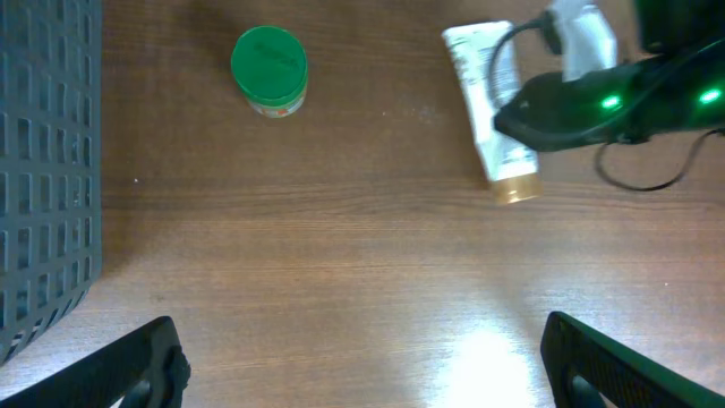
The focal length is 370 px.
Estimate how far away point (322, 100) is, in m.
0.41
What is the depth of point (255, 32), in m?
0.32
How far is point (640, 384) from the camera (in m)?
0.06
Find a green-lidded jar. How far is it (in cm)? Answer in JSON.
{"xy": [267, 56], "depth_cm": 32.2}
